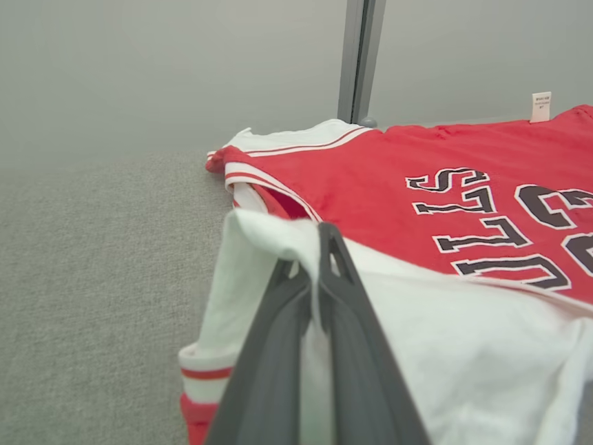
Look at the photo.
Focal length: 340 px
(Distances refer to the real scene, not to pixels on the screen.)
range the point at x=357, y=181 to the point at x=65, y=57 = 48.7 centimetres
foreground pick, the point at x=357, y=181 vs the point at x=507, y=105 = the point at x=357, y=181
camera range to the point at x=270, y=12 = 49.7 centimetres
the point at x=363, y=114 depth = 63.8 centimetres
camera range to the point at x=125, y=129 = 57.1 centimetres
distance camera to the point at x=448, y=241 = 20.3 centimetres
